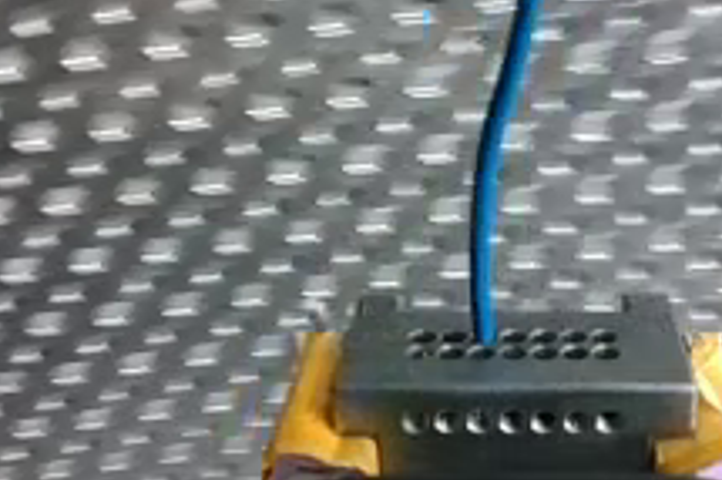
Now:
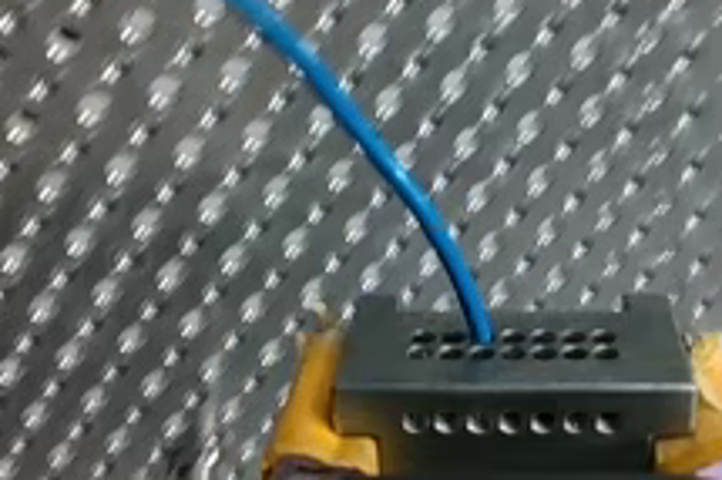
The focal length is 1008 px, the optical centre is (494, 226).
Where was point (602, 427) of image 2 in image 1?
moved
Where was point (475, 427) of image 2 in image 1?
moved
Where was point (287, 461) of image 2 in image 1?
on the gripper
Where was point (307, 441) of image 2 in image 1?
on the gripper
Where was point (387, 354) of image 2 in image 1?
on the gripper
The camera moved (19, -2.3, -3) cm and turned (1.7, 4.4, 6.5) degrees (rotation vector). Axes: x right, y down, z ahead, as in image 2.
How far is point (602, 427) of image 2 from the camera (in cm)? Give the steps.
Match in image 1: it moved, so can't triangulate
Estimated depth: about 11.6 cm
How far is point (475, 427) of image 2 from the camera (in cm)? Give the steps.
Match in image 1: it moved, so can't triangulate
Estimated depth: about 11.6 cm
